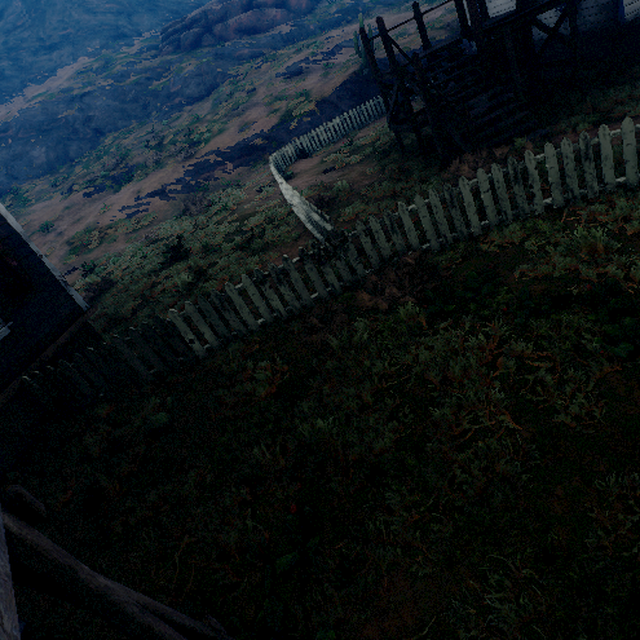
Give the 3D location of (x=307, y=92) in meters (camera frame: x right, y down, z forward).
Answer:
(-0.79, -14.04, 24.39)

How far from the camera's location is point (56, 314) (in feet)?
26.8

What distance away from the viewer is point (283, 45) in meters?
37.4

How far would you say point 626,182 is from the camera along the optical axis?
565cm

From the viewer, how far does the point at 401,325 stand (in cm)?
527

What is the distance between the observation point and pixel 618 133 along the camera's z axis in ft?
17.4

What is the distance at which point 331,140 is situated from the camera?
19.3 m

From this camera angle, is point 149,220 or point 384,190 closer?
point 384,190

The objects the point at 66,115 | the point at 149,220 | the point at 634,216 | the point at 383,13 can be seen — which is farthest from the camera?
the point at 66,115

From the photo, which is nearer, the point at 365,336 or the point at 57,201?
the point at 365,336

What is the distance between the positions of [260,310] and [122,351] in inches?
91.3

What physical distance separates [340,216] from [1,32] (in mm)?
66896

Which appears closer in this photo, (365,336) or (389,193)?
(365,336)

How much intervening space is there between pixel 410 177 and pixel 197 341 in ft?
21.8

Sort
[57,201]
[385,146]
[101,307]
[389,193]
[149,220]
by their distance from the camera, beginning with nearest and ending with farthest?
[389,193] < [101,307] < [385,146] < [149,220] < [57,201]

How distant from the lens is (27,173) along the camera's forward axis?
37.0 metres

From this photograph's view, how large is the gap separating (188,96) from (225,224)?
28.1 meters

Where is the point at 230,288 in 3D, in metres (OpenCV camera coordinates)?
(-1.41, -0.52, 6.67)

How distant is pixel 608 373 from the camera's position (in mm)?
3592

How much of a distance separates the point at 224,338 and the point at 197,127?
2666 cm

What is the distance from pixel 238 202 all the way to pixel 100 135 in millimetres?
29527

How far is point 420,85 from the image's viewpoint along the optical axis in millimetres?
8837

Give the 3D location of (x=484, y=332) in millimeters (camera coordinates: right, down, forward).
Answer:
(1888, 139, 4675)
